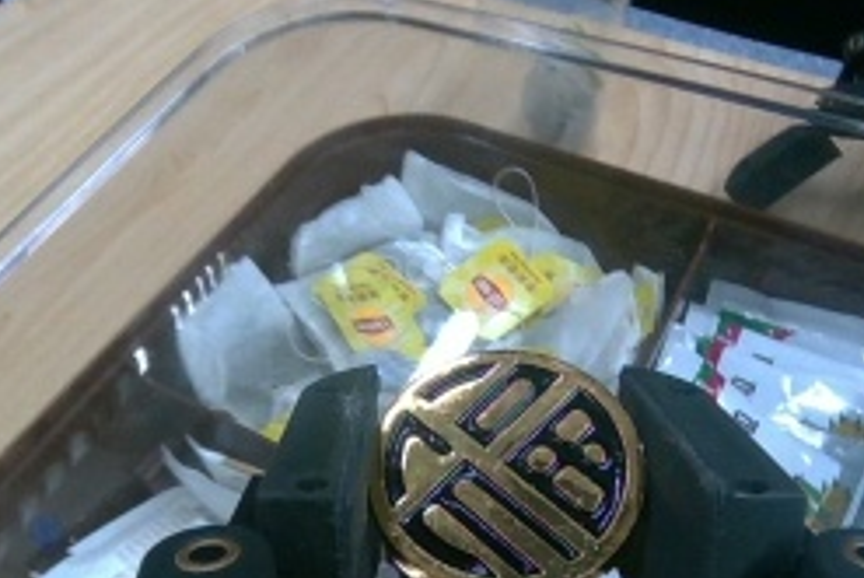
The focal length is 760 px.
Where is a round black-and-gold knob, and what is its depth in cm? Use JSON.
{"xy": [508, 474], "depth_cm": 9.6}
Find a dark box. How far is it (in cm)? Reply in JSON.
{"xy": [704, 201], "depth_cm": 22.7}
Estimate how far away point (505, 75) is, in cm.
37.0
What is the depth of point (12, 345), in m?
0.29
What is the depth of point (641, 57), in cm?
37.4
